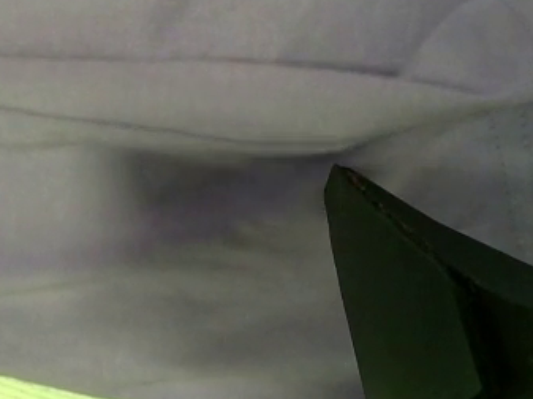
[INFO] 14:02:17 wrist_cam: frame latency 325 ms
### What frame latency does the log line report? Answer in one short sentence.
The log line reports a frame latency of 325 ms.

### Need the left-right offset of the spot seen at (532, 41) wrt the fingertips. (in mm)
83 millimetres to the right

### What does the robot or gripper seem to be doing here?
Handling grey fabric

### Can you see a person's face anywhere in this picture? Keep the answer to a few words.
No, no face visible.

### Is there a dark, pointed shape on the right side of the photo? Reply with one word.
Yes

